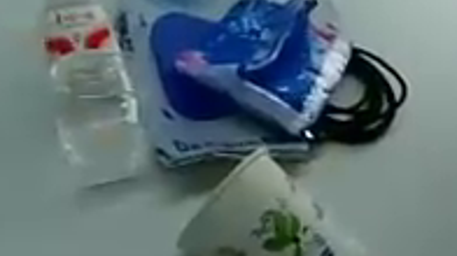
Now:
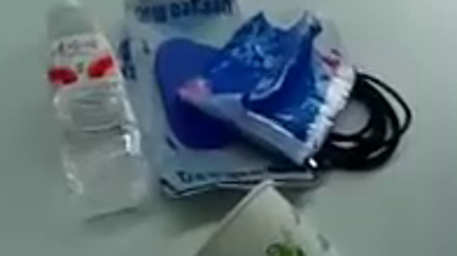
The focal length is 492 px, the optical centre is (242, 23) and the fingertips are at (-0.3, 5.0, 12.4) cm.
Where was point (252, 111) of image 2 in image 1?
[249, 81]
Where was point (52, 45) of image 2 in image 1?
[49, 17]
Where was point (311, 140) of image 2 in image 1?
[307, 112]
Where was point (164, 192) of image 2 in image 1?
[160, 161]
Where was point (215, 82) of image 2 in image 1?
[212, 54]
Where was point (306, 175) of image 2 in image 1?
[302, 146]
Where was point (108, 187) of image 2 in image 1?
[105, 157]
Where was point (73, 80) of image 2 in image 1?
[70, 50]
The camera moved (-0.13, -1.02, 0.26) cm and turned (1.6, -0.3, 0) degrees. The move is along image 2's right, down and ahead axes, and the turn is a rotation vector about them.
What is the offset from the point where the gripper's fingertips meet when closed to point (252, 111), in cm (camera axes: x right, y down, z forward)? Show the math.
In image 1: (249, 81)
Lens distortion: small
With the camera's turn undone = (249, 81) rotated by (-1.6, 0.3, 0) degrees = (252, 95)
Disparity in y = 95 - 111 = -16 px
Pixels from centre = 95 - 23 = 72 px
Depth = (focal length * move down - pixels from centre * move ahead) / disparity = (492 * (-1.02) - 72 * 0.26) / (-16) = (-501.84 - 18.72) / (-16) = -520.56 / (-16) = 32.5 cm
Right of the camera = (x - centre x) * depth / focal length = (252 - 242) * 32.5 / 492 = 0.7 cm
Down from the camera = (y - centre y) * depth / focal length = (111 - 23) * 32.5 / 492 = 5.8 cm
From the fingertips = (right, down, depth) - fingertips = (0.7, 5.8, 32.5) - (-0.3, 5.0, 12.4) = (1.0, 0.8, 20.1) cm
Is that point where the fingertips would close? no
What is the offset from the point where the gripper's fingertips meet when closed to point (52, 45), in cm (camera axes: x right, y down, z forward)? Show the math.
In image 1: (49, 17)
Lens distortion: too large to triangulate
Depth by eye: about 32.0 cm
Right of the camera: about -13.1 cm
Down from the camera: about 1.5 cm
From the fingertips = (right, down, depth) - fingertips = (-13.1, 1.5, 32.0) - (-0.3, 5.0, 12.4) = (-12.8, -3.5, 19.6) cm
Is that point where the fingertips would close? no
